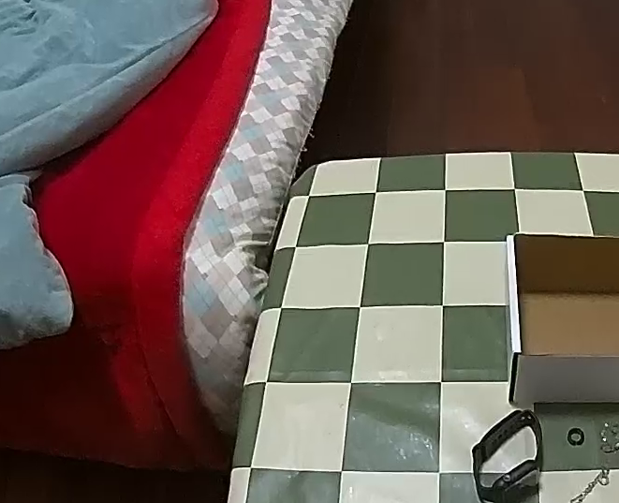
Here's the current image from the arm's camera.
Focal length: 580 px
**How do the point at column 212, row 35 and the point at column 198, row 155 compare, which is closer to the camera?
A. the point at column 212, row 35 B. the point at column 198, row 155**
B

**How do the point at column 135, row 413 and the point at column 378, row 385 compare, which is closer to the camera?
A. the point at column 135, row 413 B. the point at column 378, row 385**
B

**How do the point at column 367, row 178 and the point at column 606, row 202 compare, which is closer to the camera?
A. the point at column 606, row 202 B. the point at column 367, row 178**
A

